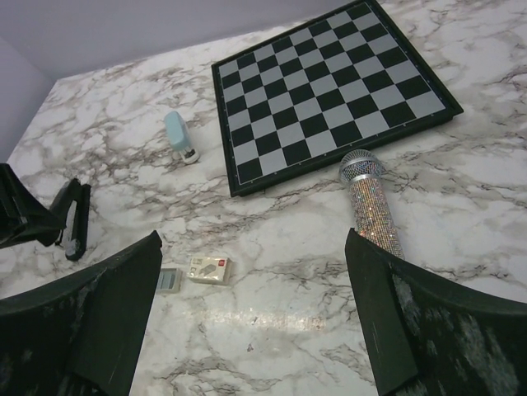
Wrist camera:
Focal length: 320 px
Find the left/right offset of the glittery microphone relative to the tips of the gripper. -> right by 4.7 inches
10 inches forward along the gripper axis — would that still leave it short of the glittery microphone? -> no
